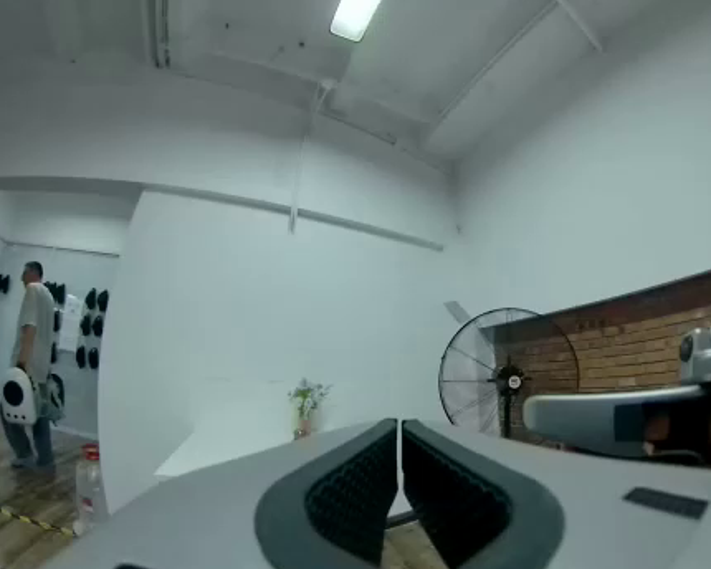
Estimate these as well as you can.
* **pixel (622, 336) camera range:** 3.0ft
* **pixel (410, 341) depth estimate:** 5.8ft
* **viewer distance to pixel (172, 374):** 4.0ft
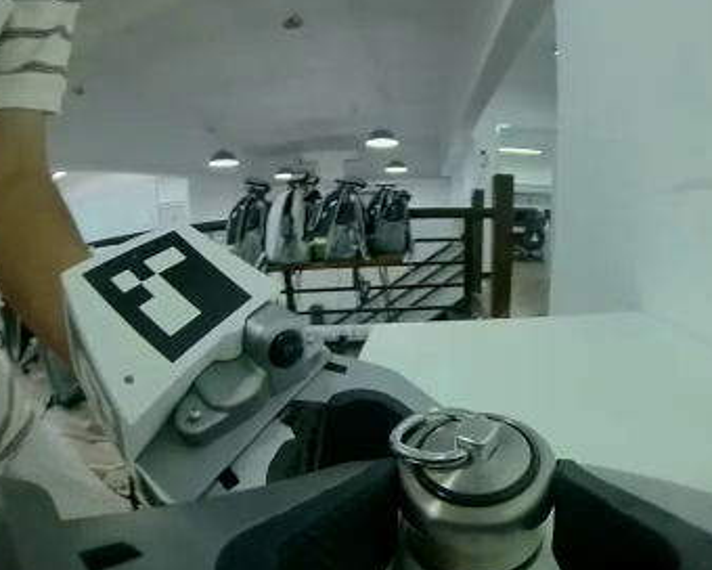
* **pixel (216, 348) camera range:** 0.4ft
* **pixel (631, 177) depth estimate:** 1.8ft
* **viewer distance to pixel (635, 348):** 1.2ft
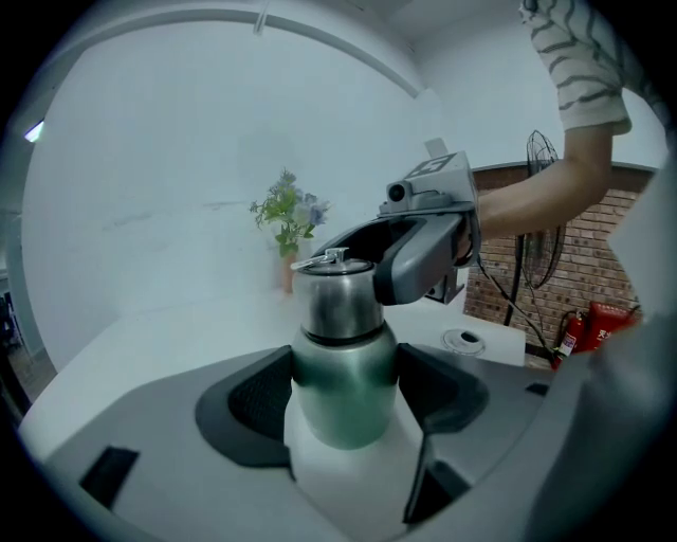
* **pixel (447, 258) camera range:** 0.3ft
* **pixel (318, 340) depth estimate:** 0.3ft
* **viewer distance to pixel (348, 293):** 0.3ft
